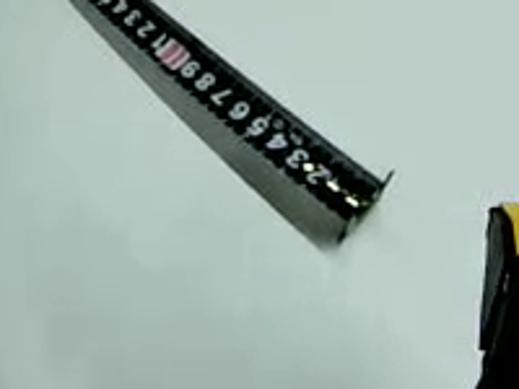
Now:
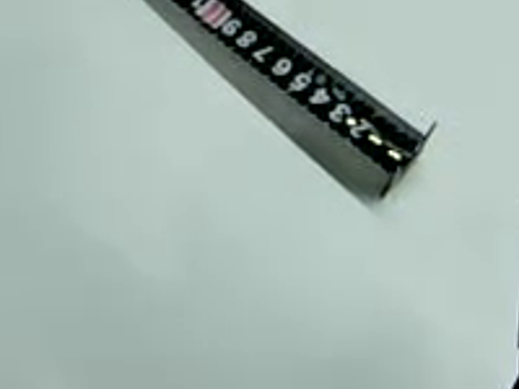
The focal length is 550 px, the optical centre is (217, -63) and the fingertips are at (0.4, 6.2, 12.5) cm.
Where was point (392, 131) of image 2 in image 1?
[350, 177]
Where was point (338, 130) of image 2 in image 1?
[294, 177]
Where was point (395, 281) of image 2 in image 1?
[351, 324]
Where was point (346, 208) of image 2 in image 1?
[302, 251]
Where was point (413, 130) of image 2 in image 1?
[371, 177]
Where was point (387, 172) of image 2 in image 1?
[343, 219]
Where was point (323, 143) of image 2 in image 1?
[278, 189]
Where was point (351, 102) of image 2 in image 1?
[308, 147]
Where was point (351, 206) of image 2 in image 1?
[307, 249]
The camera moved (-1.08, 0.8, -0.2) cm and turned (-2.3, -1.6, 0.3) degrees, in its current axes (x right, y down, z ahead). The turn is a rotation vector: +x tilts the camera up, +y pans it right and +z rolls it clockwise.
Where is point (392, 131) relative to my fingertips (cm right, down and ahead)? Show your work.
Same point in image 1: (350, 177)
Lens distortion: too large to triangulate
Estimated depth ~ 17.8 cm
Right of the camera ~ 6.2 cm
Down from the camera ~ 6.8 cm
From the fingertips = (right, down, depth) - fingertips = (6.2, 6.8, 17.8) - (0.4, 6.2, 12.5) = (5.8, 0.6, 5.3) cm
Between the fingers? no
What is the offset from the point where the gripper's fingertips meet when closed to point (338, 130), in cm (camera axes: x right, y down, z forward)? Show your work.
Same point in image 1: (294, 177)
Lens distortion: too large to triangulate
Estimated depth ~ 18.2 cm
Right of the camera ~ 4.3 cm
Down from the camera ~ 6.8 cm
From the fingertips = (right, down, depth) - fingertips = (4.3, 6.8, 18.2) - (0.4, 6.2, 12.5) = (3.9, 0.6, 5.7) cm
Between the fingers? no
